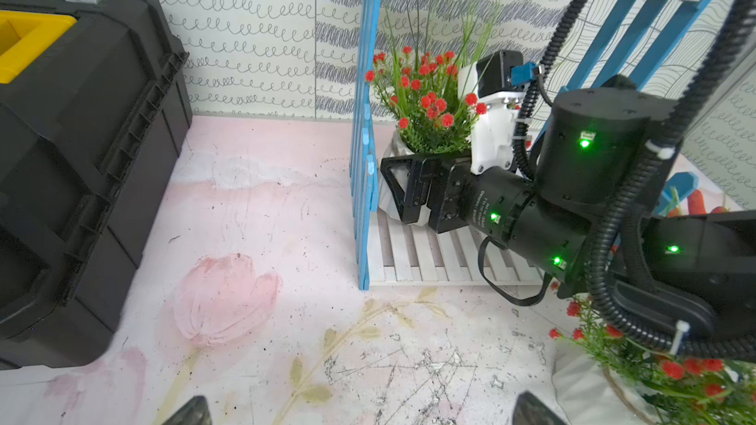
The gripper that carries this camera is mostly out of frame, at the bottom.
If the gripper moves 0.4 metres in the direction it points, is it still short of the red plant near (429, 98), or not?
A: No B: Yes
A
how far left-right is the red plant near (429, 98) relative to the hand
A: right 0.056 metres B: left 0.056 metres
A
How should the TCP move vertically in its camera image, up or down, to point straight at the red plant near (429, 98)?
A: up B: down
A
